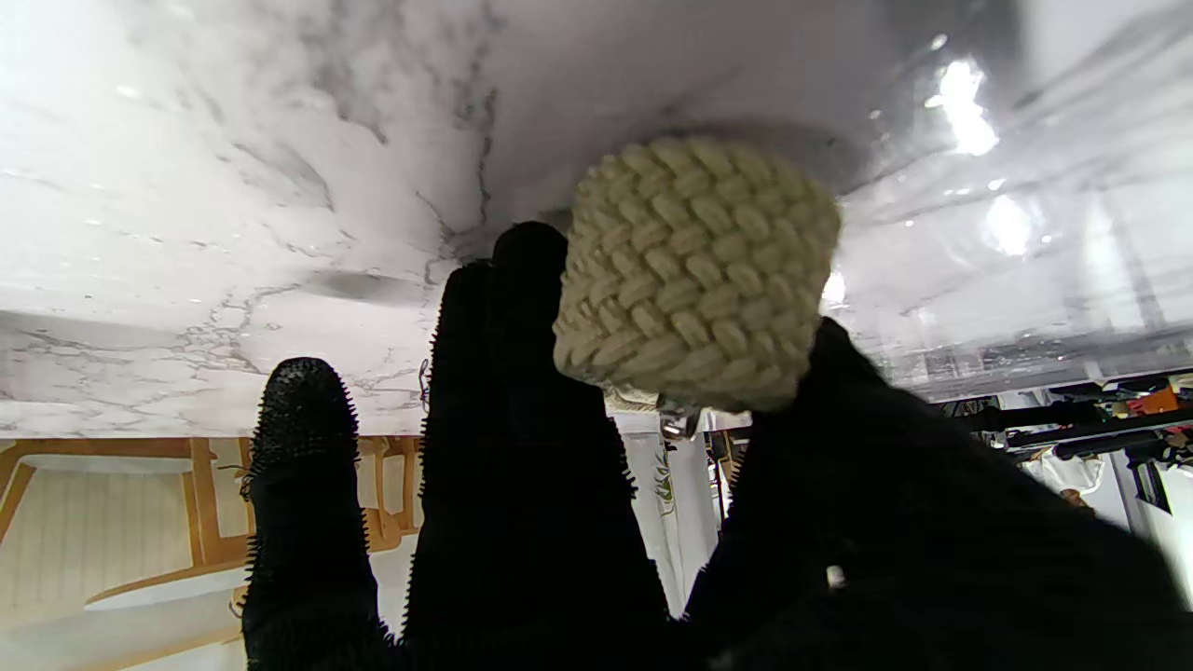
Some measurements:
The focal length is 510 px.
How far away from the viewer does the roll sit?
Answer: 0.072 meters
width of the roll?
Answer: 0.040 meters
